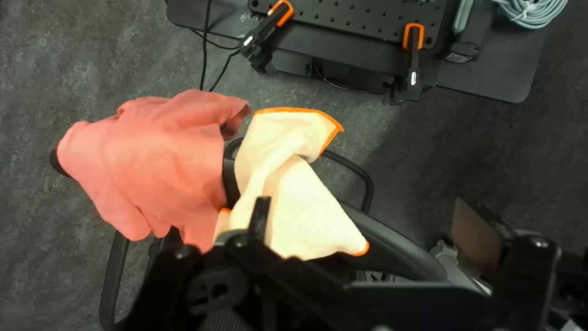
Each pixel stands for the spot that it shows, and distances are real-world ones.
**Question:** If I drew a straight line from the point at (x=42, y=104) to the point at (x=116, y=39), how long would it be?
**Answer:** approx. 43.6 cm

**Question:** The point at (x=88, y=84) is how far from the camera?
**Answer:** approx. 142.2 cm

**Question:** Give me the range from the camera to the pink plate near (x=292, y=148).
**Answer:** not found

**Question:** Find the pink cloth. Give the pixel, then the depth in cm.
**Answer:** (x=156, y=156), 34.9 cm

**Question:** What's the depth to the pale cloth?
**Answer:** approx. 34.3 cm

